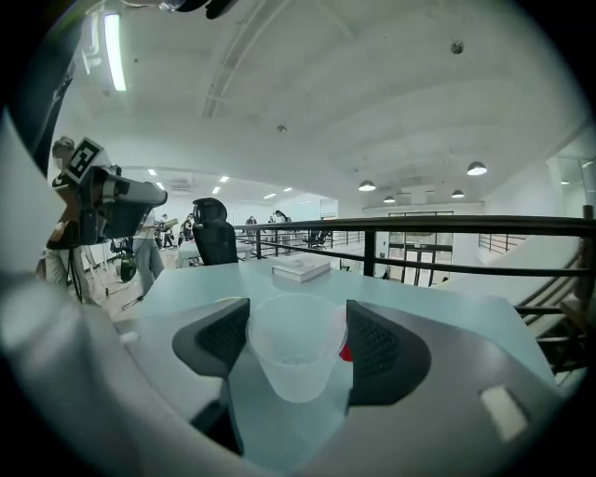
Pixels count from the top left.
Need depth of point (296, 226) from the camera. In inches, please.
46.8

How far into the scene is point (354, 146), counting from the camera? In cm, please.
388.5

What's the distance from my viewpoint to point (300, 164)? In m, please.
4.143

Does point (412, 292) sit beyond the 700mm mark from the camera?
No

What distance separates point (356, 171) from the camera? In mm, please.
5103

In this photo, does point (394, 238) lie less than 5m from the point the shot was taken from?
No

